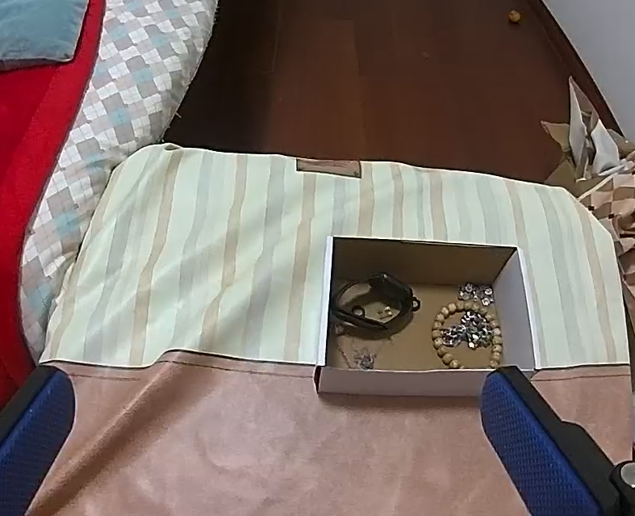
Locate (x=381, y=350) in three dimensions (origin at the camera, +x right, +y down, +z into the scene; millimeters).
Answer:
(58, 83, 441)

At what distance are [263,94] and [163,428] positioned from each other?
42.12 inches

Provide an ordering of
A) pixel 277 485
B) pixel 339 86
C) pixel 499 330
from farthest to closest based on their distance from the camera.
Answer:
pixel 339 86
pixel 499 330
pixel 277 485

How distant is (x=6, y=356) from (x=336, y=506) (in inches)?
15.01

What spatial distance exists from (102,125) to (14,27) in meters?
0.233

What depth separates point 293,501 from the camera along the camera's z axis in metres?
0.367

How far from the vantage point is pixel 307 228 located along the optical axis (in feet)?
1.632

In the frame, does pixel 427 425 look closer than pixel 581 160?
Yes

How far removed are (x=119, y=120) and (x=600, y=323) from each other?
0.611 m

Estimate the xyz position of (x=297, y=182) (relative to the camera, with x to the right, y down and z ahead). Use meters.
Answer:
(-0.022, -0.081, 0.531)

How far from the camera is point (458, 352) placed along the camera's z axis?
1.441 ft

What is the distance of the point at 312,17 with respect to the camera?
4.931 feet

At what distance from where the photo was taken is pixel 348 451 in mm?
391

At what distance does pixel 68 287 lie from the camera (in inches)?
17.88

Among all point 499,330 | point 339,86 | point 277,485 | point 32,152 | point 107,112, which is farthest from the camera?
point 339,86

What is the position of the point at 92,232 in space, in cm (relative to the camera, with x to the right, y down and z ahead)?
(-24.1, -2.6, 49.1)

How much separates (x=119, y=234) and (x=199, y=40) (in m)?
0.418

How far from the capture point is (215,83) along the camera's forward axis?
4.252 feet

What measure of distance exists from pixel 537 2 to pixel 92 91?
5.472 ft

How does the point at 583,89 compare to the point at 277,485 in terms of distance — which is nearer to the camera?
the point at 277,485

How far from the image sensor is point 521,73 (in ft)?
4.571

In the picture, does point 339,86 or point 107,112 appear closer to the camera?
point 107,112

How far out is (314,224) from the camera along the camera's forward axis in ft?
1.645
